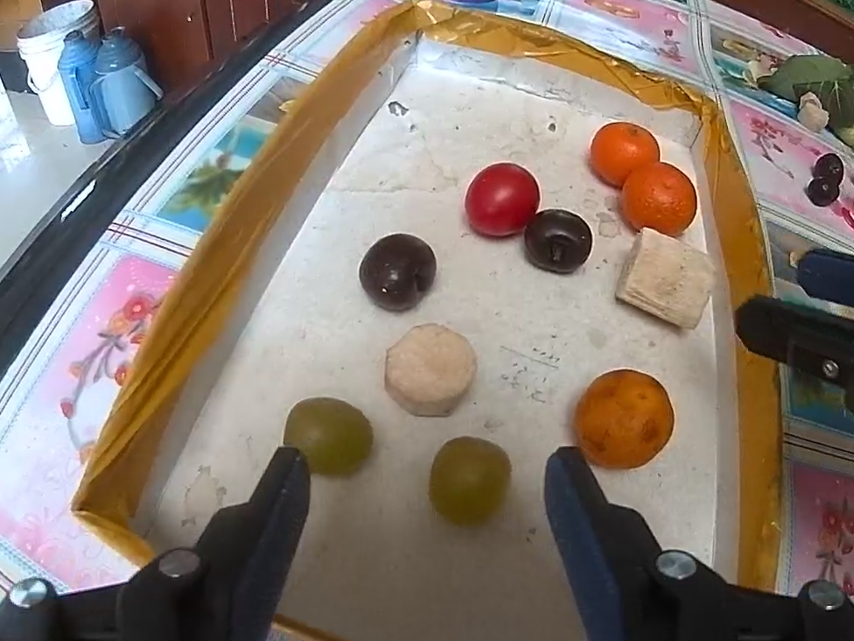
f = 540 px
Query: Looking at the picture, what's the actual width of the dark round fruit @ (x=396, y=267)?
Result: 26mm
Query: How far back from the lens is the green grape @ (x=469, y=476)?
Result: 145mm
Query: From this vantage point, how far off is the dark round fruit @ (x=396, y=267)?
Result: 185mm
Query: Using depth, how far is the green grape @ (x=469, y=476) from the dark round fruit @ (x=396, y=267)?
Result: 77mm
